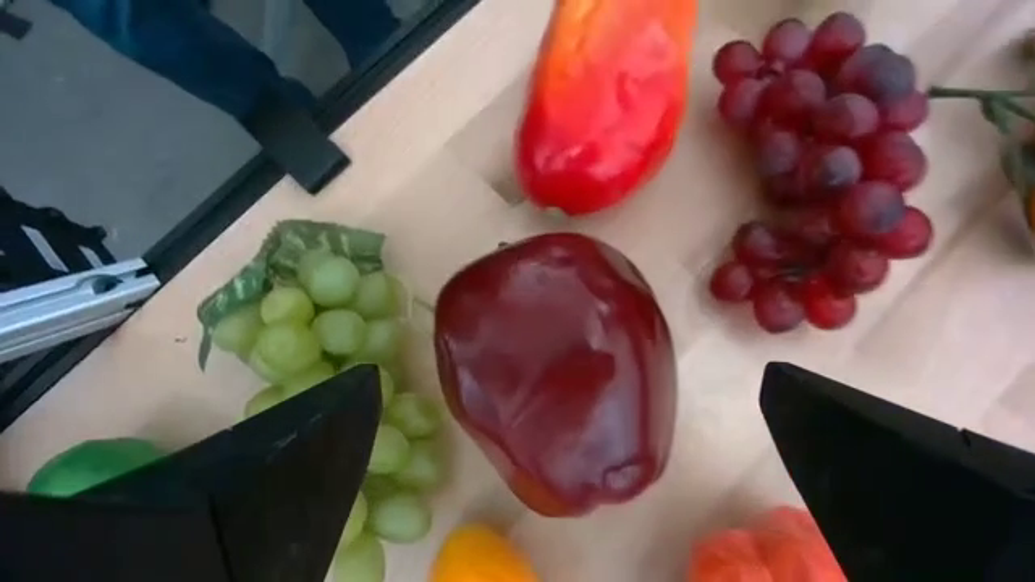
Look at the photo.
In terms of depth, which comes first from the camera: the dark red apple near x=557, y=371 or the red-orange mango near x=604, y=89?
The dark red apple.
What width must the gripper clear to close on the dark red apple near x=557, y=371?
7.3 centimeters.
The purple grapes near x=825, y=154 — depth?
17.5 centimeters.
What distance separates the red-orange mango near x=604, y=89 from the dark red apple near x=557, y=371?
10.1 centimeters.
